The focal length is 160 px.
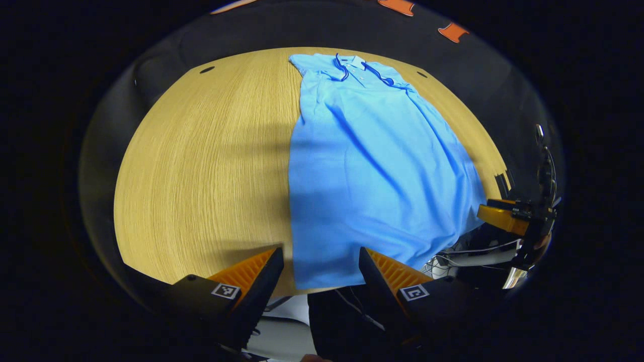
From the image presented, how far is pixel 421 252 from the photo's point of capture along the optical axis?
0.517ft

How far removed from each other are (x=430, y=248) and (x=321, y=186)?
0.17m

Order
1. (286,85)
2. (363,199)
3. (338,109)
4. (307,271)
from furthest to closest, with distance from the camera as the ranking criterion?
1. (286,85)
2. (338,109)
3. (363,199)
4. (307,271)

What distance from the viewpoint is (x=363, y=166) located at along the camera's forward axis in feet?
0.64

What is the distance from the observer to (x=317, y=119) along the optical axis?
0.21m

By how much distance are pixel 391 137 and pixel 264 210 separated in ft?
0.69

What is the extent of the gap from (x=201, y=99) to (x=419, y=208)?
1.531 ft

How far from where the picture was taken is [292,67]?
11.49 inches

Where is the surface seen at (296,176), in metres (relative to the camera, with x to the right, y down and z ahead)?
(-0.029, -0.011, 0.181)

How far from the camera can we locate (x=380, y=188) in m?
0.19

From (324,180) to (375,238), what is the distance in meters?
0.10

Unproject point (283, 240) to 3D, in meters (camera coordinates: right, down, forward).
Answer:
(-0.040, 0.066, 0.158)

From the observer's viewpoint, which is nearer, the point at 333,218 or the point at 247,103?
the point at 333,218

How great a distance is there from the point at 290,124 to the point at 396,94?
267 millimetres

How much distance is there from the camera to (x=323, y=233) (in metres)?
0.16

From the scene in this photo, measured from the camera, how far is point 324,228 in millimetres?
163

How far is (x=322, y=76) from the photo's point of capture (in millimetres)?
260

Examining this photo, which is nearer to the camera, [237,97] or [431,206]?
[431,206]

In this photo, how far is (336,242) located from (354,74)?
1.316 feet

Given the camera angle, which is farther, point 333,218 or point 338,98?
point 338,98

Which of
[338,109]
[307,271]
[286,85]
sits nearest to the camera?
[307,271]

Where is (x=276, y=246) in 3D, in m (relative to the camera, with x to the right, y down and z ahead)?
(-0.047, 0.074, 0.155)

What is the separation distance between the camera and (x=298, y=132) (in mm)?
202
